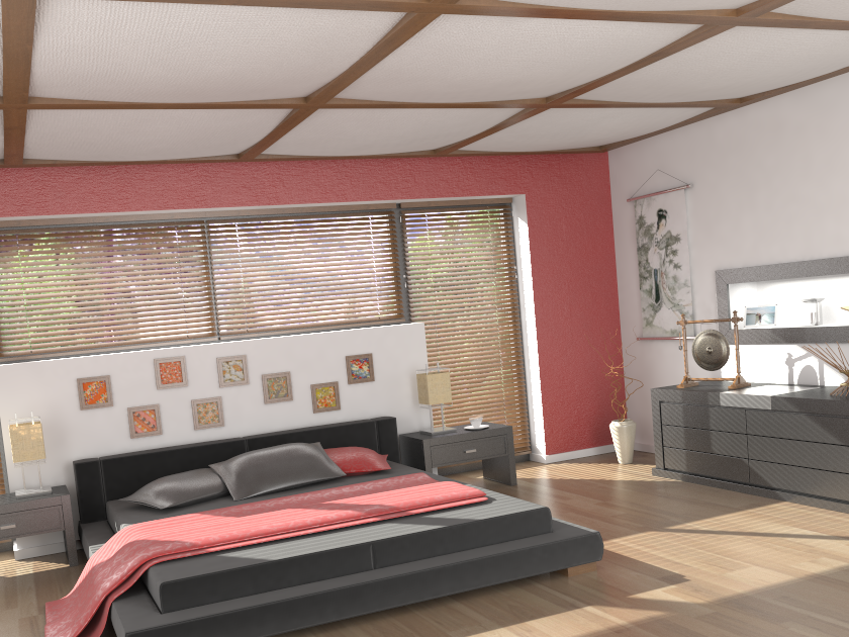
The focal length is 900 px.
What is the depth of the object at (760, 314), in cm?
606.2
